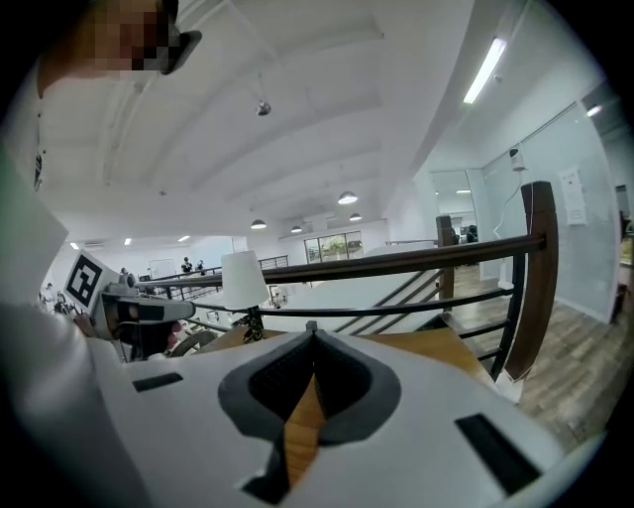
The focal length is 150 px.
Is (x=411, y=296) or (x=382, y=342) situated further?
(x=411, y=296)

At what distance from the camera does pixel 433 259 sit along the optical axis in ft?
1.582

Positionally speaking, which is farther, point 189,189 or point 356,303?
point 189,189

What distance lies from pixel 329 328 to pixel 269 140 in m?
3.872

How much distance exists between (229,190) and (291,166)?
2224mm

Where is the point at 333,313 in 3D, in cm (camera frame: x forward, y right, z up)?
(65.2, 7.9, -25.3)

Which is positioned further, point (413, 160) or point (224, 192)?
point (224, 192)

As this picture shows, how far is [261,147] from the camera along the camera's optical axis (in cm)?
286.2

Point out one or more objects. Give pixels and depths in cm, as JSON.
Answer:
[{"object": "railing", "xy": [436, 259], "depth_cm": 47.8}]

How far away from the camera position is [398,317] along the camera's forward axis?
5.990 feet

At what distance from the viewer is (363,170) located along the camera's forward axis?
14.024 ft

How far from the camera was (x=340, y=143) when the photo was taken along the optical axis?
307.7cm

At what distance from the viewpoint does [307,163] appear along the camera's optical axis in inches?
147.63

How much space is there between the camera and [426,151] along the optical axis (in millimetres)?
1460

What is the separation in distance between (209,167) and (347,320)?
15.124 feet

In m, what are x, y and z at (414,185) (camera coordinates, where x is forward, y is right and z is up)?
(2.571, 2.024, 1.480)

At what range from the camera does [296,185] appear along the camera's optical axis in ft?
15.786

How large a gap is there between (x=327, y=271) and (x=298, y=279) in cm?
14.2
